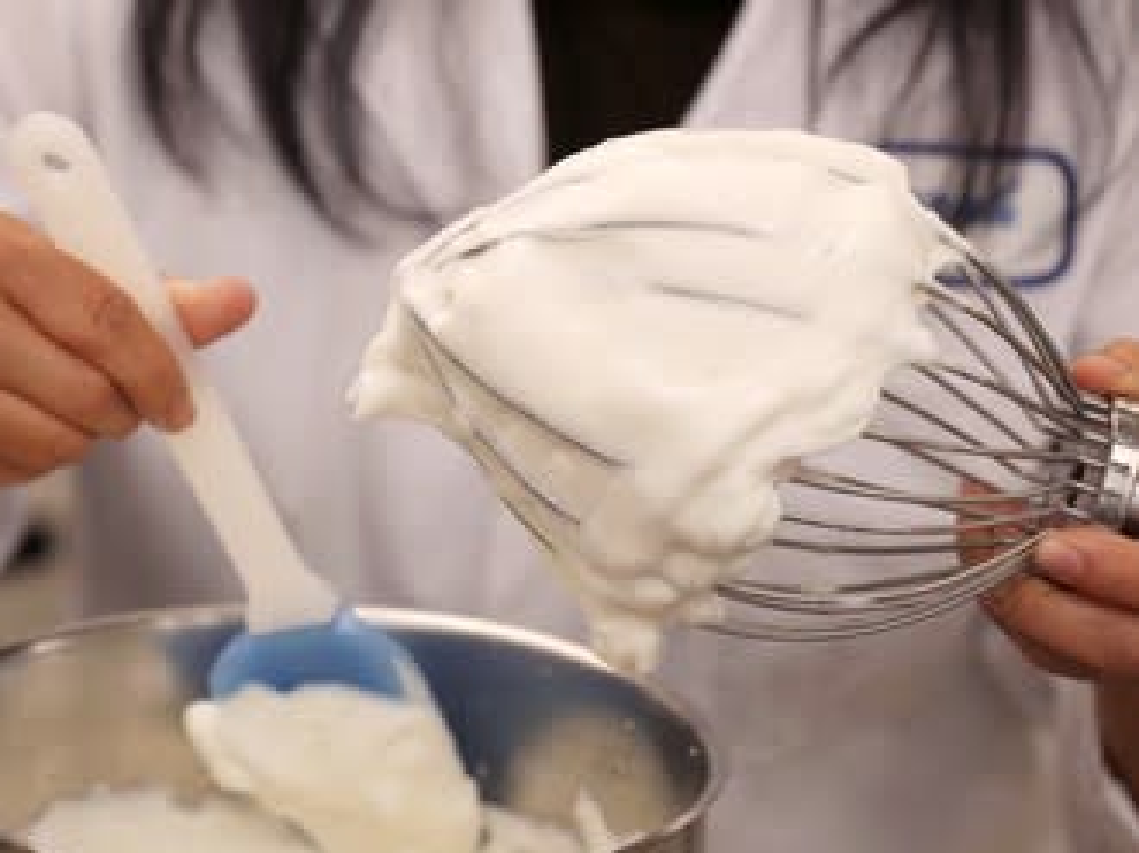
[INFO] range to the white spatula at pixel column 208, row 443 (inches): 42.1
